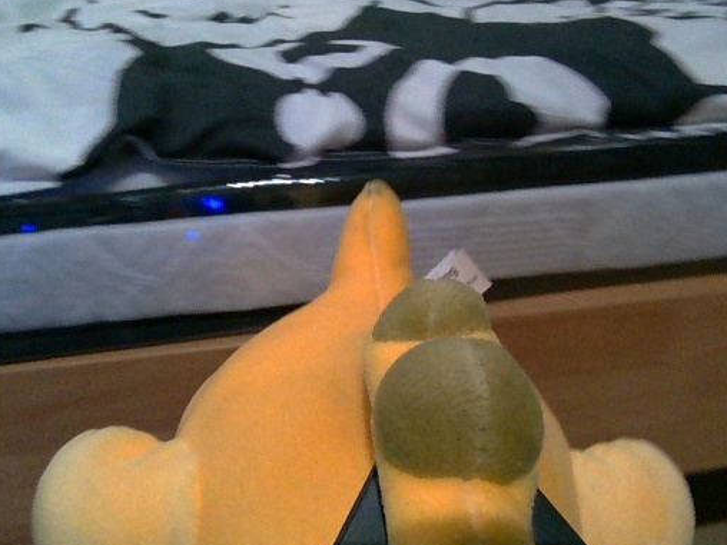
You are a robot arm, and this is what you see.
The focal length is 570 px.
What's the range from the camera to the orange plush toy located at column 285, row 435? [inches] 4.7 inches.
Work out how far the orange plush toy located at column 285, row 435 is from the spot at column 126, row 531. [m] That's roughly 0.045 metres.
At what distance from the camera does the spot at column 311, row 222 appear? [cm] Somewhere near 26.9 centimetres.
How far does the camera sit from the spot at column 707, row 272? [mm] 324 millimetres or so.
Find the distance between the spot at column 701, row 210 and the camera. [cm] 30.6 centimetres or so.
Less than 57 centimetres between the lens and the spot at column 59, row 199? Yes.
